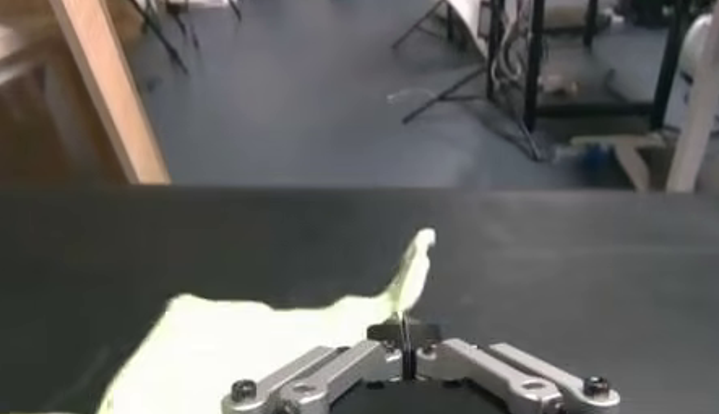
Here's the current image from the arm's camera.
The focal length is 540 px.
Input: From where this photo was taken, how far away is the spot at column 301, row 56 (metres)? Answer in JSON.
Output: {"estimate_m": 3.23}
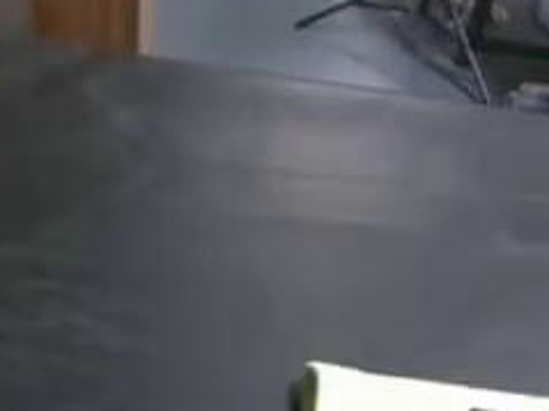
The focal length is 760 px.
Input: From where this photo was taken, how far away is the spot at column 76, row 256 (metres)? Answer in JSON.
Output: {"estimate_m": 0.29}
